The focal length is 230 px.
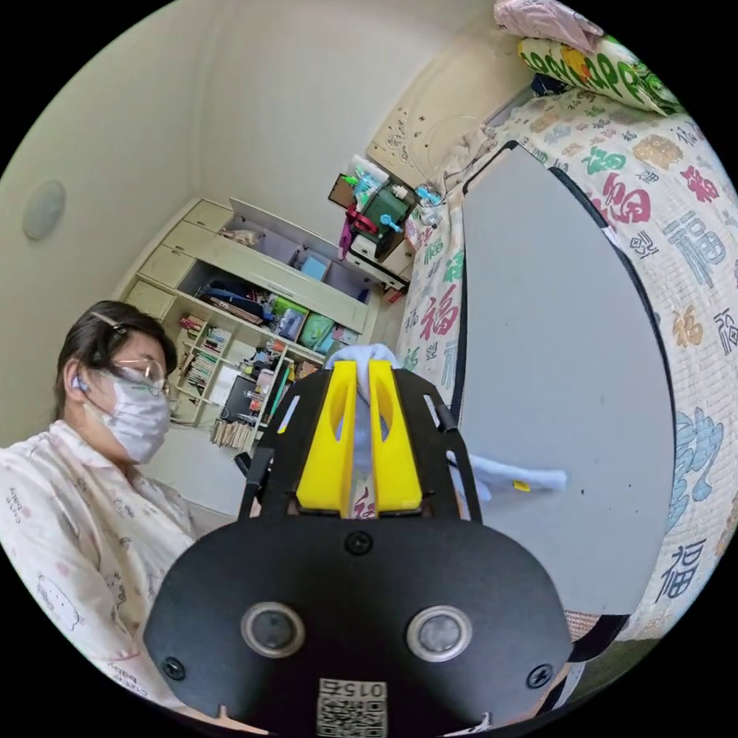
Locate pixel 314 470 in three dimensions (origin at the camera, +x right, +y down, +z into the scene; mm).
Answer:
(-17, 32, 67)

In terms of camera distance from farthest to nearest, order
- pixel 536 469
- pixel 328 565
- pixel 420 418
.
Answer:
pixel 536 469 > pixel 420 418 > pixel 328 565

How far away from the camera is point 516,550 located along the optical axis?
0.040 m

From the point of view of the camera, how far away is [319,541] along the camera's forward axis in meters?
0.044

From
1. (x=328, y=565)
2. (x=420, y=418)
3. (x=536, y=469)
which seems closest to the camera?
(x=328, y=565)

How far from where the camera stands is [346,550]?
0.043 metres

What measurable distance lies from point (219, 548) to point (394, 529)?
0.142 feet

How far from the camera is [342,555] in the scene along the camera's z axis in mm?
42

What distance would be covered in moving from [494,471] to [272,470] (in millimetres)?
265

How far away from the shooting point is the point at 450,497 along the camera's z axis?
0.195ft

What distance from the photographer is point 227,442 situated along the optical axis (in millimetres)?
1898

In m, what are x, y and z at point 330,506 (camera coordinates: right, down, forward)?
(-0.011, 0.040, 0.059)

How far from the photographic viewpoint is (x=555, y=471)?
0.175 m

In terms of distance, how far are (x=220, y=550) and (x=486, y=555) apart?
0.208 feet

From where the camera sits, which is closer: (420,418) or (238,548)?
(238,548)

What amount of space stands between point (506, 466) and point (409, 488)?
0.240 metres

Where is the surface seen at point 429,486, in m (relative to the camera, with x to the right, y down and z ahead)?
(0.018, 0.035, 0.063)

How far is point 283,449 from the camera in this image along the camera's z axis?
73 mm

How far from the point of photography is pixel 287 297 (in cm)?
233.6

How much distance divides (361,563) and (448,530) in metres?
0.022

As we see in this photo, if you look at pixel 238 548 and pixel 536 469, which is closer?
pixel 238 548
